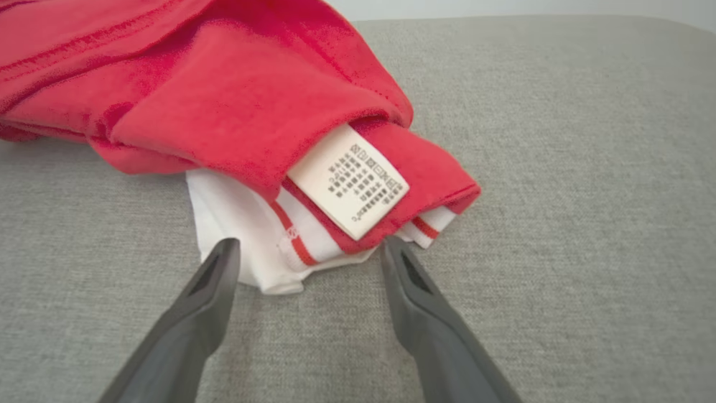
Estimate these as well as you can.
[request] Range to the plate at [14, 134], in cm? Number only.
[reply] Plate not visible
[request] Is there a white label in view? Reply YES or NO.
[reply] YES
